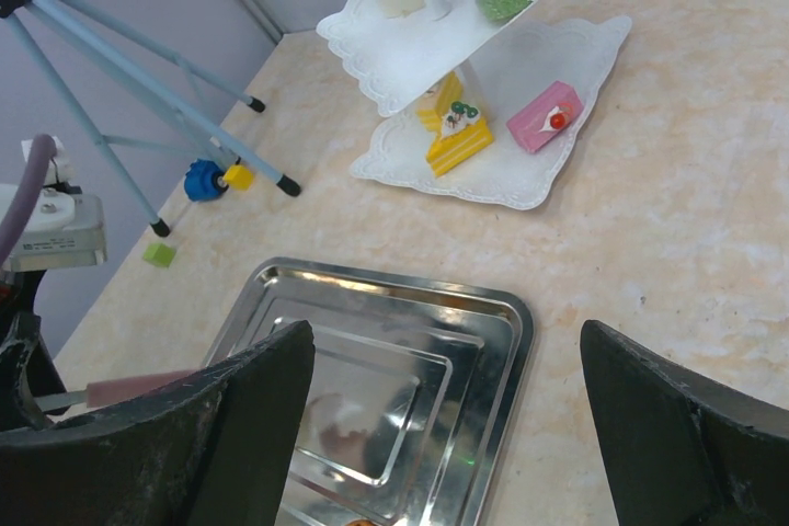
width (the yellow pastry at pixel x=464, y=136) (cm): 4
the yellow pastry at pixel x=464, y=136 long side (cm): 6
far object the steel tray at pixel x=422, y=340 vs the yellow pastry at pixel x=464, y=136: yellow pastry
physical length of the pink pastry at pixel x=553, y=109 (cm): 7
